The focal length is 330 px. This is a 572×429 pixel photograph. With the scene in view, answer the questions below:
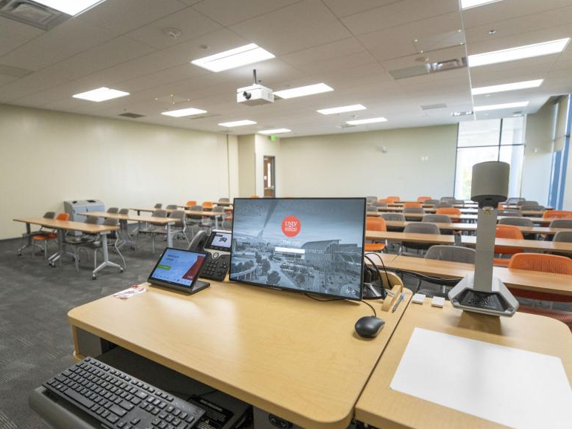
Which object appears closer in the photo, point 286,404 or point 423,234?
point 286,404

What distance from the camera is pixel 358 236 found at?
46.8 inches

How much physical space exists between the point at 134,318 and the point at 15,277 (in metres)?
4.69

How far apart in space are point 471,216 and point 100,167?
877 centimetres

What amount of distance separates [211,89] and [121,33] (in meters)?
2.37

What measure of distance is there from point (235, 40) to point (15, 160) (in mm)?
6101

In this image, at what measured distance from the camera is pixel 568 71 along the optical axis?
5.87 metres

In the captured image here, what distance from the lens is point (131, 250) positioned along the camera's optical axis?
6289 millimetres

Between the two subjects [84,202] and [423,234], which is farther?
[84,202]

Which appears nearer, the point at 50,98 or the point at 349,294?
the point at 349,294

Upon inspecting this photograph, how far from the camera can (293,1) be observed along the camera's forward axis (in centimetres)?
311

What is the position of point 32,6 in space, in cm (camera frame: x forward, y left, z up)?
(294, 236, 193)

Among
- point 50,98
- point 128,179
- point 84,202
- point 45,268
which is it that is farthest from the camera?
point 128,179

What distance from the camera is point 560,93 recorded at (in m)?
7.48

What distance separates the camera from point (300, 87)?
607 cm

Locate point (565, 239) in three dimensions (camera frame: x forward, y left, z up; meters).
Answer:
(3.74, -2.97, -0.28)

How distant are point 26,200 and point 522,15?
9.05m

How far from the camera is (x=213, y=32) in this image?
3.61m

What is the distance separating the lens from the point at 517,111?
9382 millimetres

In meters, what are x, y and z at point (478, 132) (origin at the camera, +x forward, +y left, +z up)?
(10.84, -5.94, 2.53)

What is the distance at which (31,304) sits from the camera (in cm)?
341

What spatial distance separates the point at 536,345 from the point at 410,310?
1.22 feet

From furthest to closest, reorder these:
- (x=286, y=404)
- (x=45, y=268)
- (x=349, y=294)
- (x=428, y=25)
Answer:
(x=45, y=268) > (x=428, y=25) > (x=349, y=294) > (x=286, y=404)
